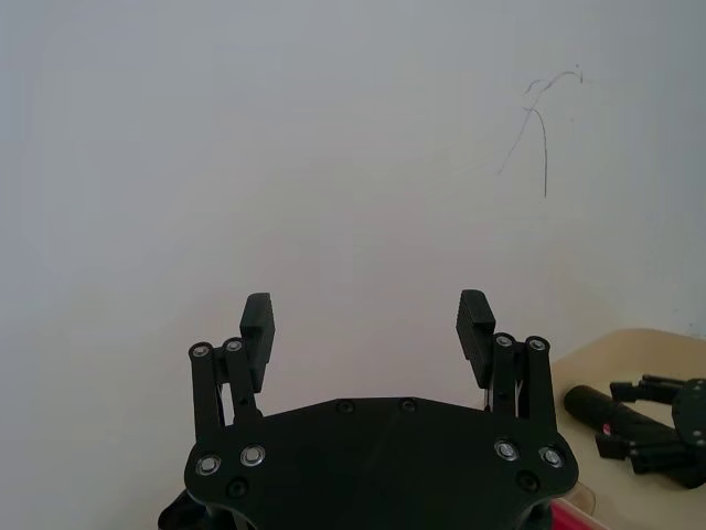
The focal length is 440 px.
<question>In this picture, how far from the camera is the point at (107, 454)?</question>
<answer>The point at (107, 454) sits 36.3 centimetres from the camera.</answer>
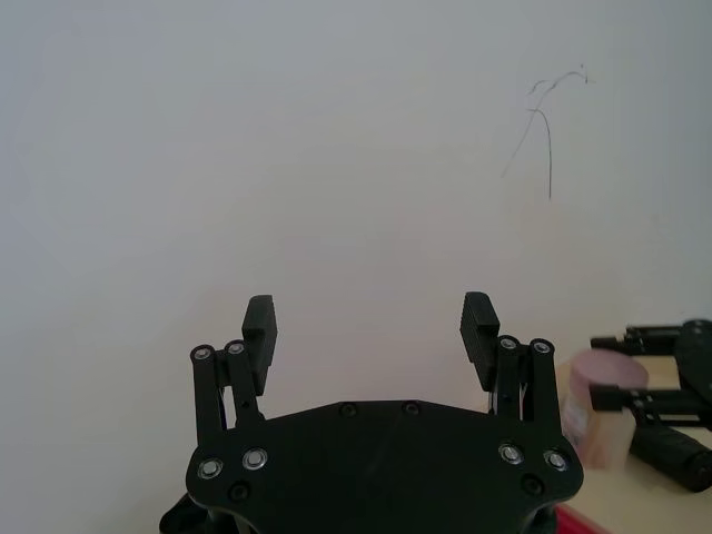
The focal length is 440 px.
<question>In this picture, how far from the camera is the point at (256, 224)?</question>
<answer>The point at (256, 224) sits 38.2 centimetres from the camera.</answer>
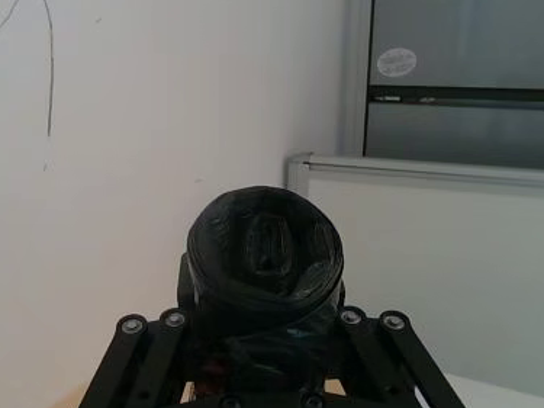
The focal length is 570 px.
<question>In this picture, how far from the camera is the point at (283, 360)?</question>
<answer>The point at (283, 360) sits 14.6 centimetres from the camera.</answer>
